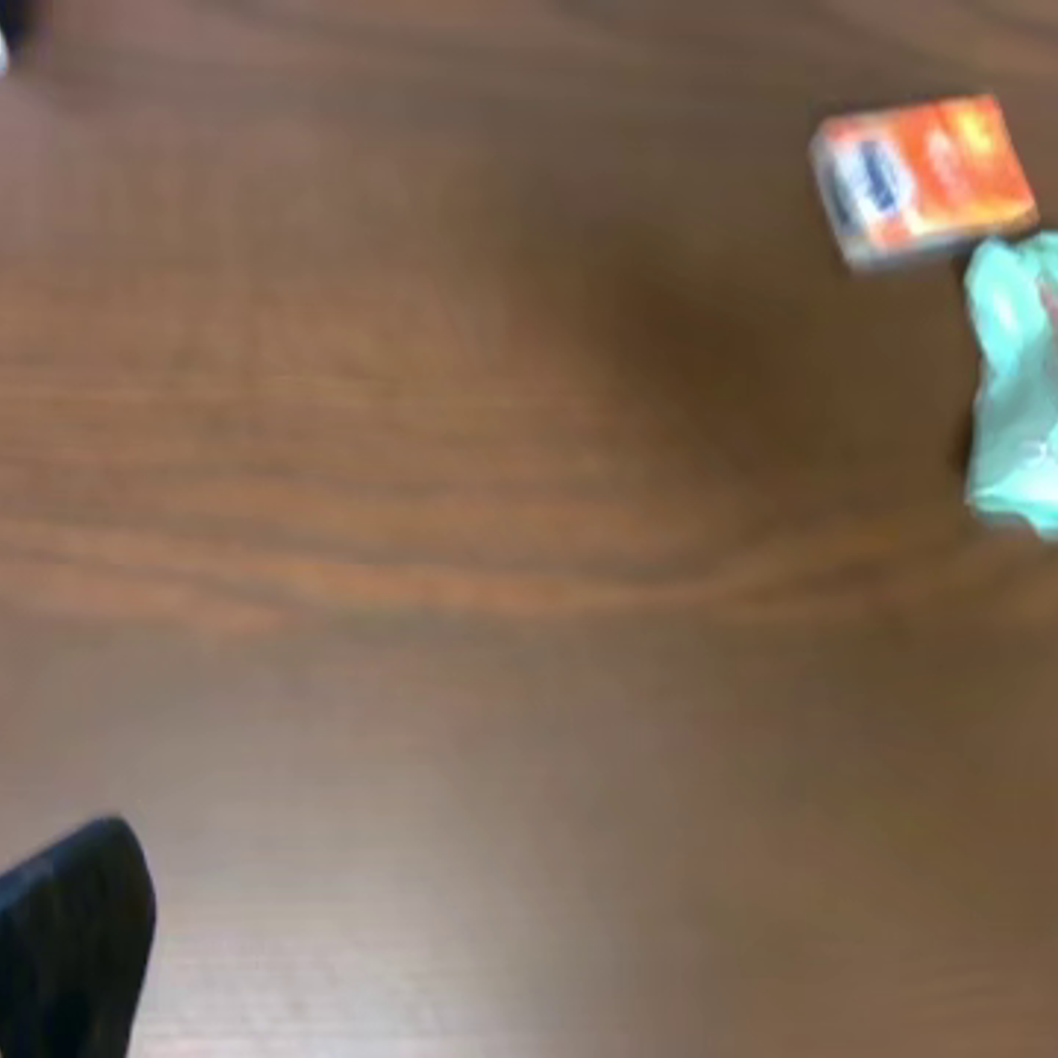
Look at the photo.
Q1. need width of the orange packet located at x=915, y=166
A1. The real-world width of the orange packet located at x=915, y=166 is close to 0.08 metres.

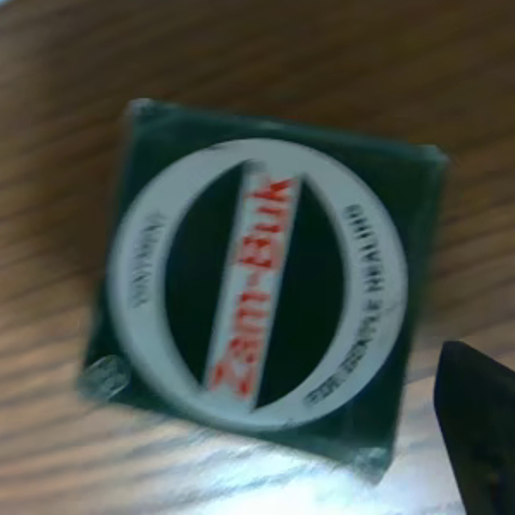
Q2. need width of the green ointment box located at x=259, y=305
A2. The real-world width of the green ointment box located at x=259, y=305 is close to 0.06 metres.

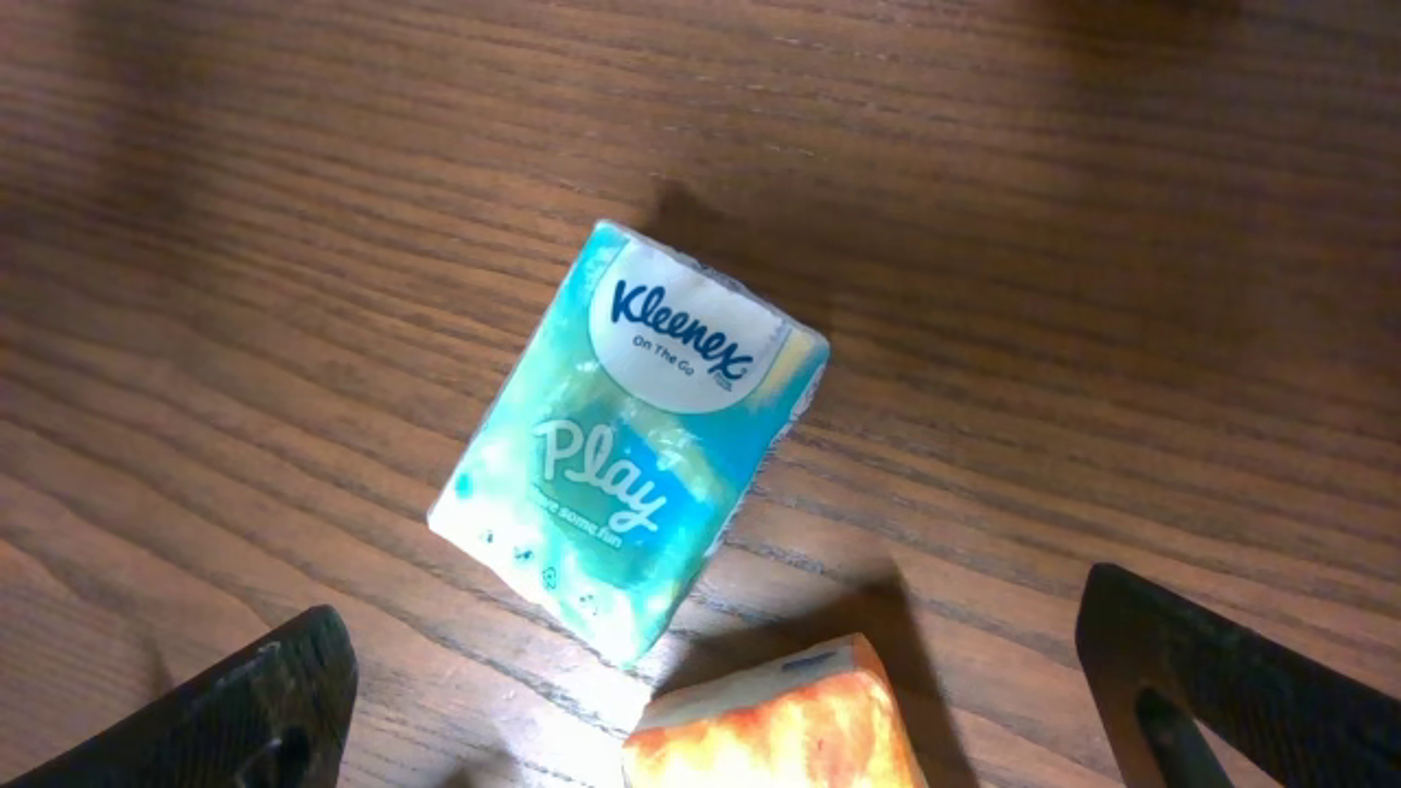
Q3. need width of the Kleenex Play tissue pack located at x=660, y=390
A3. The real-world width of the Kleenex Play tissue pack located at x=660, y=390 is close to 0.05 metres.

